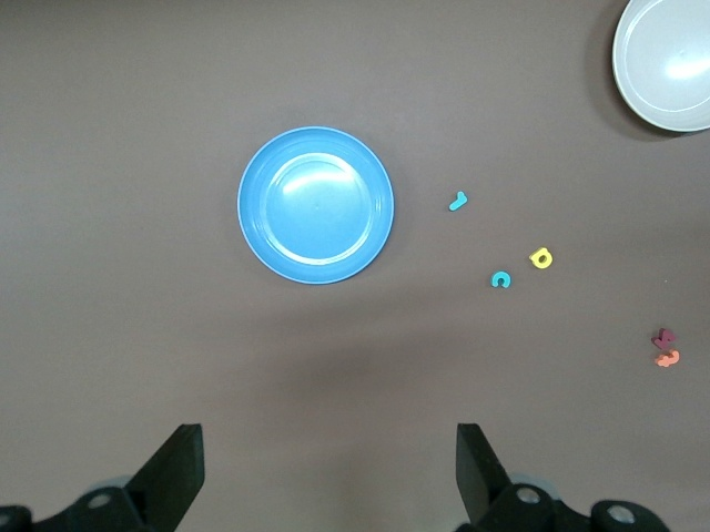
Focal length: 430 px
Along the camera's viewing axis, the point at [17, 201] is 56.2 centimeters out.
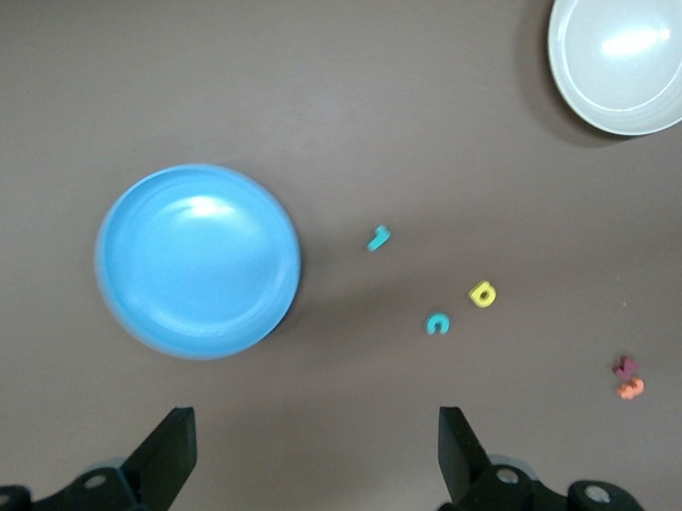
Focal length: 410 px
Along the camera's viewing axis, the point at [481, 95] is 43.0 centimeters out.
